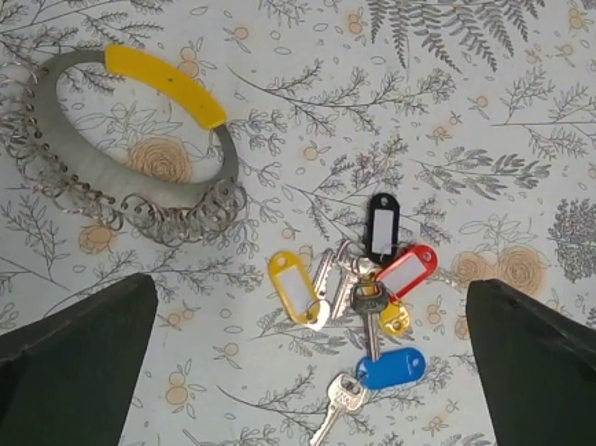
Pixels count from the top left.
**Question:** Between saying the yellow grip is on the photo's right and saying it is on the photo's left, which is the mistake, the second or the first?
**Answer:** the first

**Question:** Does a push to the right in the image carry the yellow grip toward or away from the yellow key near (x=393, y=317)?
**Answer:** toward

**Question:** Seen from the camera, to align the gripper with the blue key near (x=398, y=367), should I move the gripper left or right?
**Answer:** right

